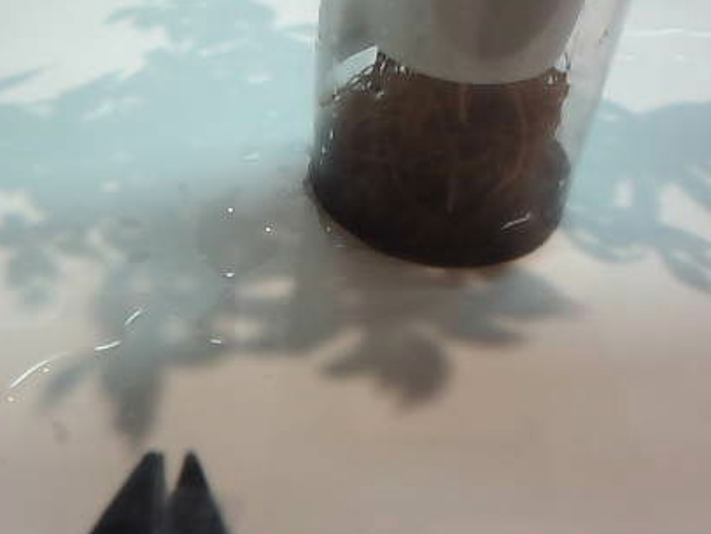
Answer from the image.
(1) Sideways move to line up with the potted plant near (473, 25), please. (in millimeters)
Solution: 73 millimeters right
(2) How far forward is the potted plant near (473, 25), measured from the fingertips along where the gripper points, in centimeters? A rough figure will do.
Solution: 16 centimeters
